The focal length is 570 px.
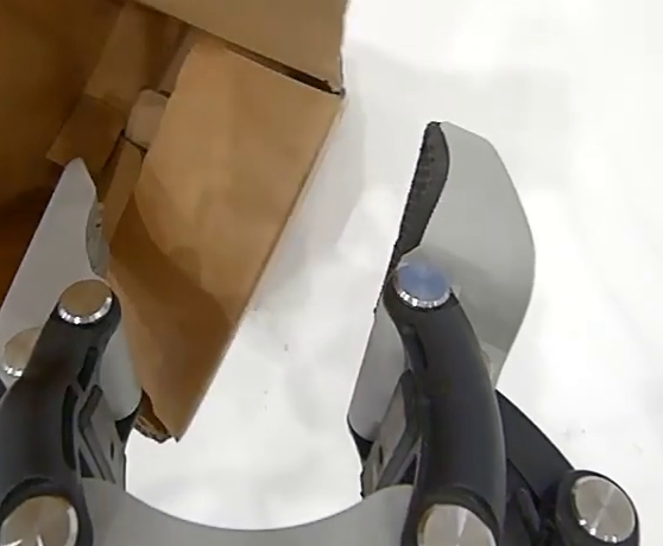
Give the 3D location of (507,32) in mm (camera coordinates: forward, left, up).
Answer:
(160, -52, 70)

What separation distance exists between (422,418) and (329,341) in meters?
0.12

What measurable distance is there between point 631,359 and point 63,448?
16.7 cm

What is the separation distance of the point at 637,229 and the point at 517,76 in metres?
0.06

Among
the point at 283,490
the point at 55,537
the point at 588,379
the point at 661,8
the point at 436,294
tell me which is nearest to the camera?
the point at 55,537

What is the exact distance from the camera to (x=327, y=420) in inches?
7.87

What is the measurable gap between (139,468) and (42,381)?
0.15m

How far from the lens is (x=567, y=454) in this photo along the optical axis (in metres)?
0.20

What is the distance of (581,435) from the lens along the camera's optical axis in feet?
0.64

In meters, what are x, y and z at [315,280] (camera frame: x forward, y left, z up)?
(0.187, 0.007, -0.002)

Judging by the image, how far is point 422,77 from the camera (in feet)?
0.54

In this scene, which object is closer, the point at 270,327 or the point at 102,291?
the point at 102,291

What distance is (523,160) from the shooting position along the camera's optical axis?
171 mm

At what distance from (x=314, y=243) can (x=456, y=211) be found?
0.10m

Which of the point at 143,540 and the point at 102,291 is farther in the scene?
the point at 102,291

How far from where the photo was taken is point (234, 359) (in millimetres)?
197

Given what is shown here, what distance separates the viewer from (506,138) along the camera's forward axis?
0.17 metres

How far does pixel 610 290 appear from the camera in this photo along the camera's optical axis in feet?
0.59

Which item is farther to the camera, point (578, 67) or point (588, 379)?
point (588, 379)

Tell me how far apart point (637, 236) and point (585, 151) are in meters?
0.03

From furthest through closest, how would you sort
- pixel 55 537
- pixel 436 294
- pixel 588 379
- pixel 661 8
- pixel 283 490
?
pixel 283 490 → pixel 588 379 → pixel 661 8 → pixel 436 294 → pixel 55 537

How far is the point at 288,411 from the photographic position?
0.20m

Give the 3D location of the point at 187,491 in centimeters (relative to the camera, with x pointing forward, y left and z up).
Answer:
(21.2, 5.2, -7.5)
